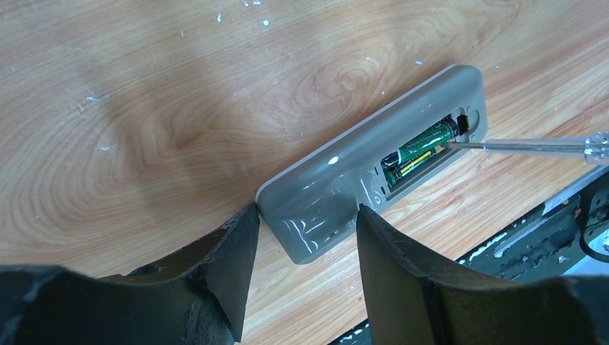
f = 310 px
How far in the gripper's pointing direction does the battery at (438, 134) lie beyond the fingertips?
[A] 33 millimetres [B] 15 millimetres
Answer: A
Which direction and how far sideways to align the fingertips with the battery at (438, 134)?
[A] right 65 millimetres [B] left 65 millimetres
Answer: A
